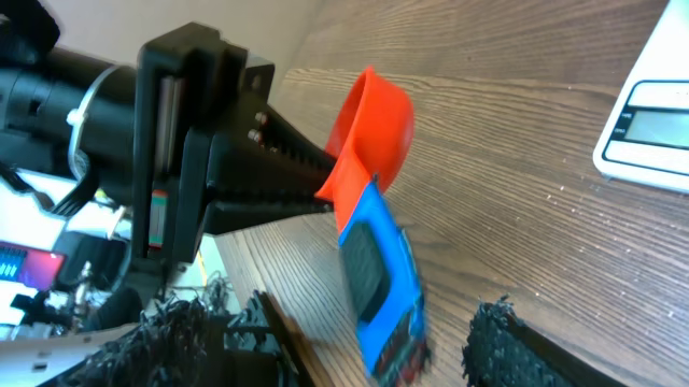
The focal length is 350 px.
If the scale @ (642,148) were picked up and set down at the orange scoop @ (369,141), which way would it have moved across the image: left or right?

left

Camera-relative depth: does the scale @ (642,148) move closer or farther to get to the orange scoop @ (369,141)?

closer

In which vertical direction within the image would the gripper move toward the orange scoop @ (369,141)?

up

